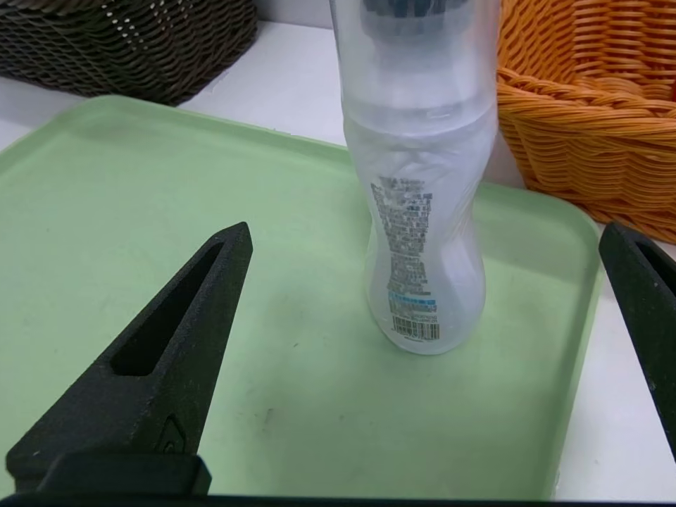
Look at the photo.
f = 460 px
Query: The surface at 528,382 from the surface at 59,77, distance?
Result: ~415 millimetres
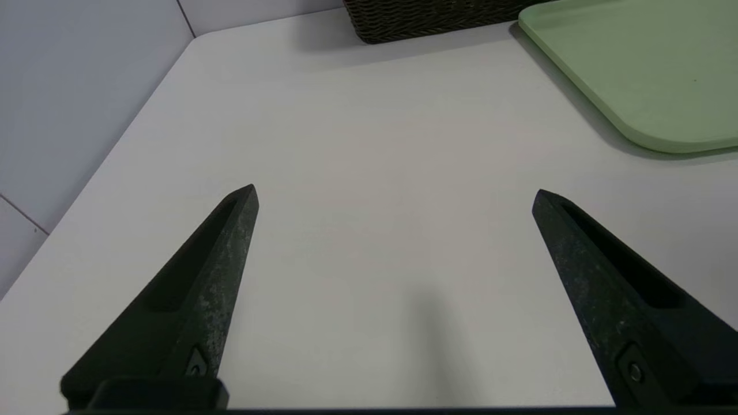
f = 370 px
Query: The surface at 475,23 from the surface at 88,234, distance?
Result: ~429 millimetres
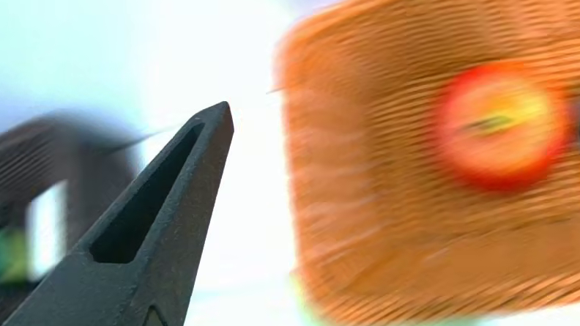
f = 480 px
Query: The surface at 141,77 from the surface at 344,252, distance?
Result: ~227 millimetres
